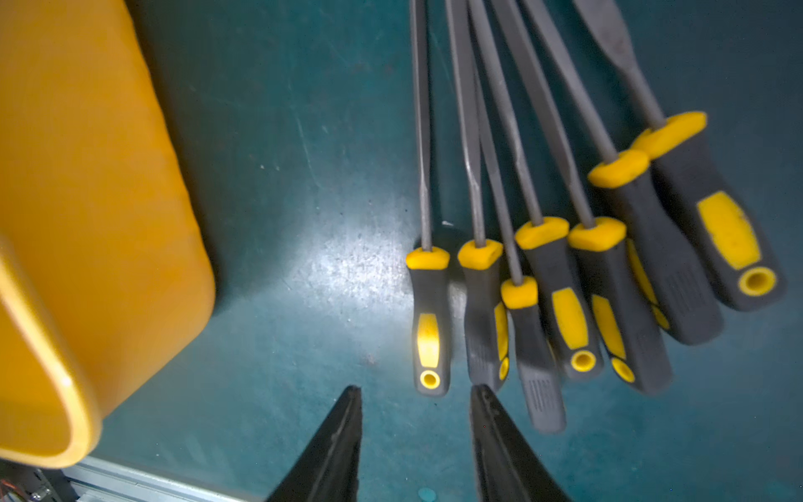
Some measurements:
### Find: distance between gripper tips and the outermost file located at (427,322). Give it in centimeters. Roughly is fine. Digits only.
3

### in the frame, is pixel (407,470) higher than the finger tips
no

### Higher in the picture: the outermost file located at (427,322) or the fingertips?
the outermost file located at (427,322)

